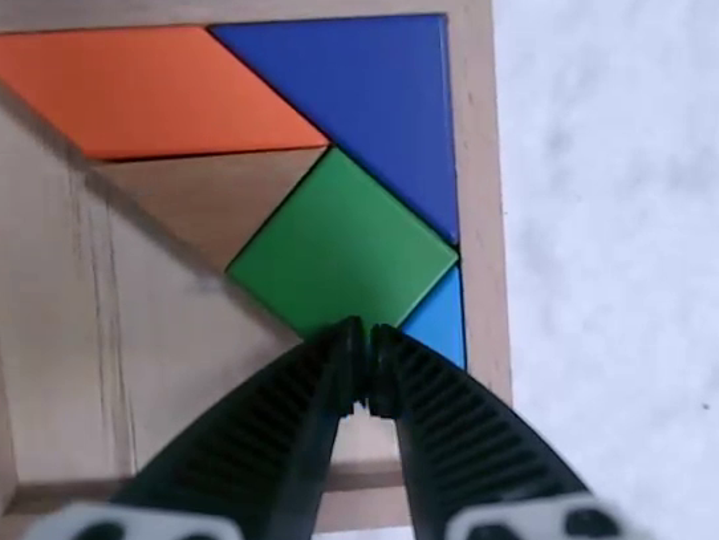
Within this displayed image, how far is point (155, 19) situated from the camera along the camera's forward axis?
4.99 inches

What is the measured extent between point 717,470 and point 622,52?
105mm

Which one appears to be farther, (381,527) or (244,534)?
(381,527)

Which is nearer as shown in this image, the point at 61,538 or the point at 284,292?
the point at 61,538

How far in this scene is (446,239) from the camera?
133 millimetres

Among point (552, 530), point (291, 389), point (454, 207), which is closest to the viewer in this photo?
point (552, 530)

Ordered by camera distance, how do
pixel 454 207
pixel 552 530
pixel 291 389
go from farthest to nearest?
pixel 454 207 > pixel 291 389 > pixel 552 530

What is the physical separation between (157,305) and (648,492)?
12.7 centimetres

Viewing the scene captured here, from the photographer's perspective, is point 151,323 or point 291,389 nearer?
point 291,389

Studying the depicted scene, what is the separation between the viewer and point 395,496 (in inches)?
5.53

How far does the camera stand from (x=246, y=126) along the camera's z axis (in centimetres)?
12.9

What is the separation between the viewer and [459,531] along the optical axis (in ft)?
0.246

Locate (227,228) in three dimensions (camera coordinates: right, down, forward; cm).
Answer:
(-2.9, -0.9, 13.2)

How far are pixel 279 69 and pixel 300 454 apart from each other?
79 millimetres

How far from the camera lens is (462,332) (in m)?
0.136

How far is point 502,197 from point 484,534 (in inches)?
3.08

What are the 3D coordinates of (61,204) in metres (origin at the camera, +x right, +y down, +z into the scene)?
(-0.066, -0.015, 0.137)

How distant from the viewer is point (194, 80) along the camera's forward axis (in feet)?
0.419

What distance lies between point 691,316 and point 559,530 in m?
0.090

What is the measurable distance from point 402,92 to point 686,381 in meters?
0.098

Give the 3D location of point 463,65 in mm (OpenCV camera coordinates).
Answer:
(23, -45, 130)

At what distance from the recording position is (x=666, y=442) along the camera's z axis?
0.476ft

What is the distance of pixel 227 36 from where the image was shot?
0.127 m
